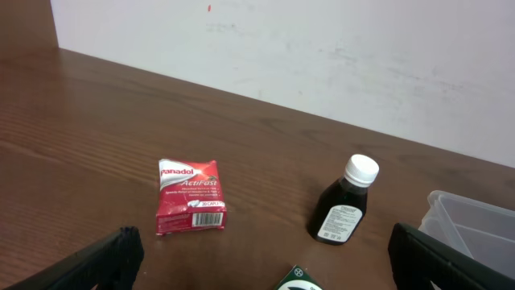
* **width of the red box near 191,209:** 7 centimeters
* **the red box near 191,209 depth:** 26 centimeters
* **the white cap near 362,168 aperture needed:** 3 centimeters
